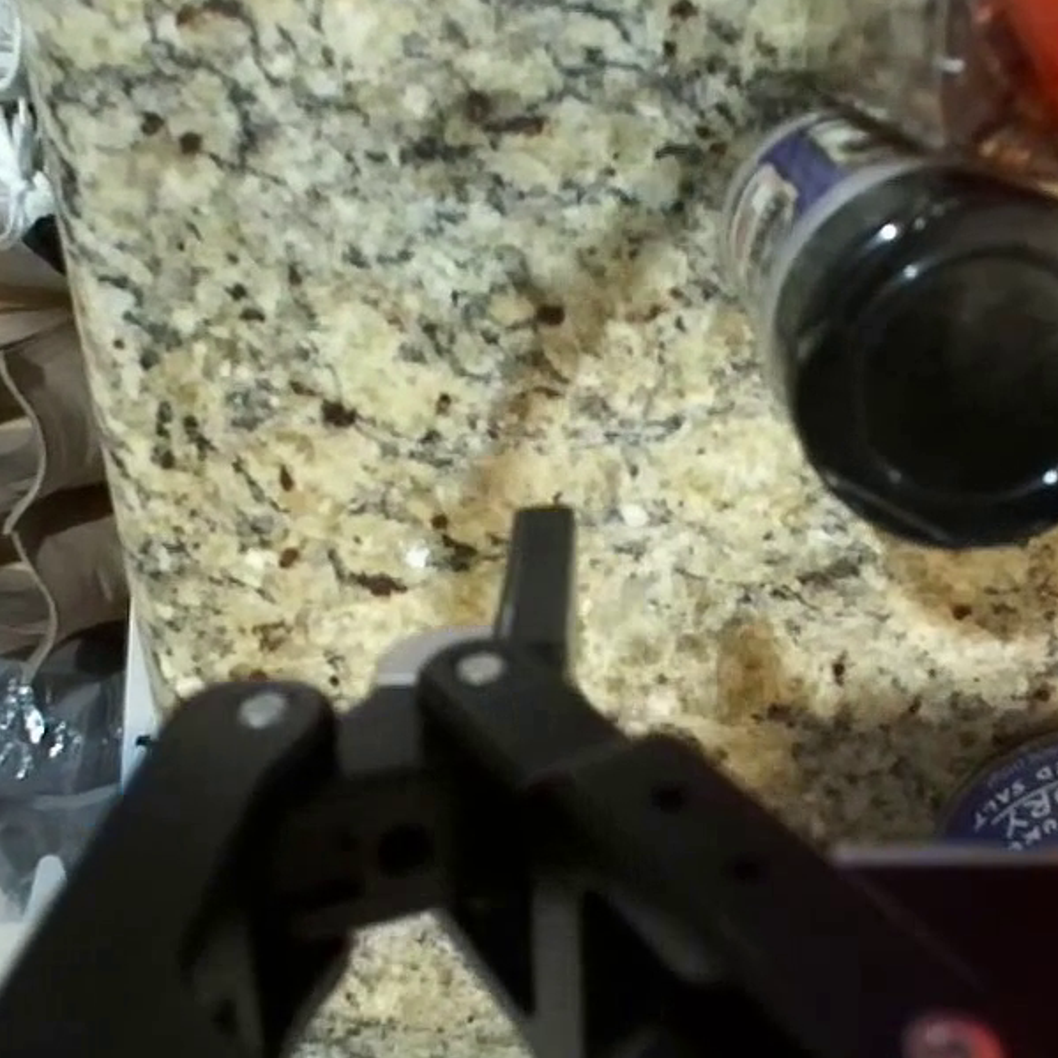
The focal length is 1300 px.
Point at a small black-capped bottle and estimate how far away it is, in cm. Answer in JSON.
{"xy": [958, 347], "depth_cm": 14.6}
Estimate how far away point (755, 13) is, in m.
0.24
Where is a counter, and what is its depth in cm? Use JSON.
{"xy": [350, 248], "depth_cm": 25.4}
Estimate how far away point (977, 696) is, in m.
0.29
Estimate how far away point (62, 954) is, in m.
0.08
